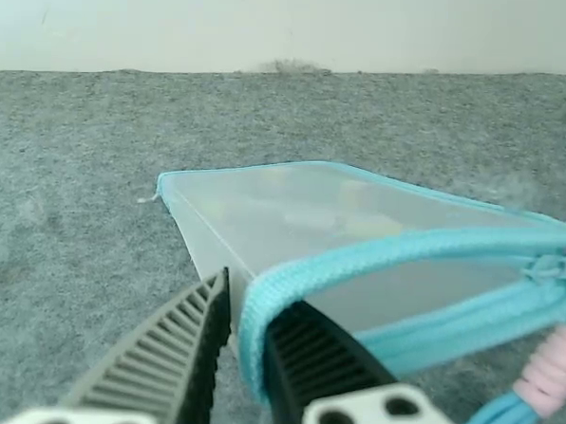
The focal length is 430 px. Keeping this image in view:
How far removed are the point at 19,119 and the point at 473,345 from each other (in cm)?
38.6

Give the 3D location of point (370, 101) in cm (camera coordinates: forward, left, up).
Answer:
(41.4, -8.5, 10.7)

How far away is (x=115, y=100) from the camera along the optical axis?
1.290 feet

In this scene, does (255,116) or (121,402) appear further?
(255,116)

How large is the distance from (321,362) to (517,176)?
1.010 ft

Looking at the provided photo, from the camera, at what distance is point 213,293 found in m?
0.112

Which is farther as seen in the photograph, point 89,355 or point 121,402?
point 89,355

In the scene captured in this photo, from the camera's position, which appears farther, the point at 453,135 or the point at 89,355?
the point at 453,135

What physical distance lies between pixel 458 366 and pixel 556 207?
6.48 inches

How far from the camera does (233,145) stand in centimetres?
35.1

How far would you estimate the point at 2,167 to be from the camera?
0.319 m

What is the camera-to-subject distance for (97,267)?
10.06 inches

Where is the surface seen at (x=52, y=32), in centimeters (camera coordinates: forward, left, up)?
(40.5, 21.9, 17.1)

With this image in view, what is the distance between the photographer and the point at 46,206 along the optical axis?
11.45 inches

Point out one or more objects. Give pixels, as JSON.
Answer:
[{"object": "pouch", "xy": [354, 218]}]

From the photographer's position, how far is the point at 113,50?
1.381 feet

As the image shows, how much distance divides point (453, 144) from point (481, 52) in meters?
0.158

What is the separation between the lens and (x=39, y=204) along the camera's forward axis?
292mm
